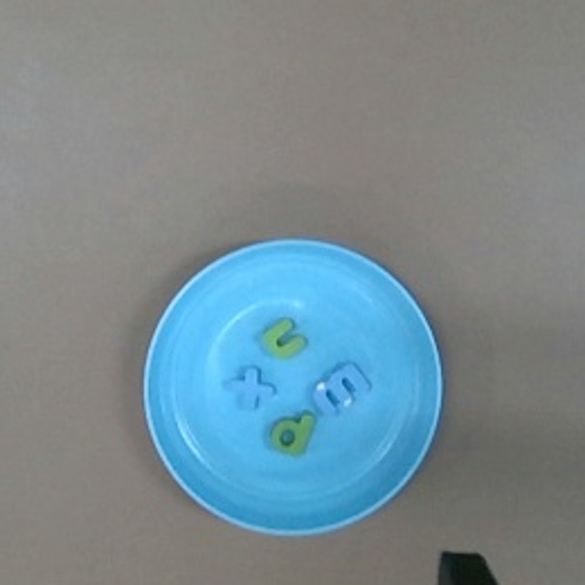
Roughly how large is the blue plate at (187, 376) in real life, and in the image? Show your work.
Real span ≈ 20.0 cm
Edge pixels: (145, 387), (442, 387)
Apparent span = 442 − 145 = 297 px
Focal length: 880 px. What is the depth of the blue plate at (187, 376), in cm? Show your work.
Depth = focal length × real span ÷ apparent span = 880 × 20.0 ÷ 297 = 59.3 cm
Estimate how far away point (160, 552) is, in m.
0.61
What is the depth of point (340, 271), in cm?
59.4
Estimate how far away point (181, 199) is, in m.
0.60
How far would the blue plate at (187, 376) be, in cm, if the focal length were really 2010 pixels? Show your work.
Depth = focal length × real span ÷ apparent span = 2010 × 20.0 ÷ 297 = 135.4 cm
